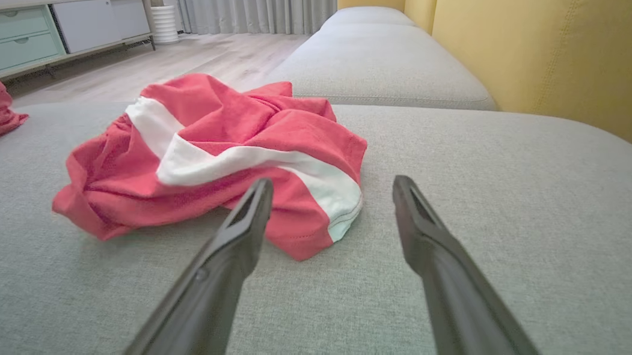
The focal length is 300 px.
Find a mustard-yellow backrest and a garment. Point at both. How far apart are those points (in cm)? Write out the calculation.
Mustard-yellow backrest: pixel (575, 10), depth ≈ 48.3 cm
Garment: pixel (203, 137), depth ≈ 22.9 cm
Gap across the image ≈ 56.7 cm
Depth gap = 48.3 - 22.9 = 25.4 cm
Distance = √(gap across the image² + depth gap²) = √(56.7² + 25.4²) = 62.1 cm
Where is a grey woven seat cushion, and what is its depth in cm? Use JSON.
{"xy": [580, 223], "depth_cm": 23.6}
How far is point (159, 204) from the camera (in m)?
0.21
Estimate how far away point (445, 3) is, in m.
1.28
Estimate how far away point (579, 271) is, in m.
0.20
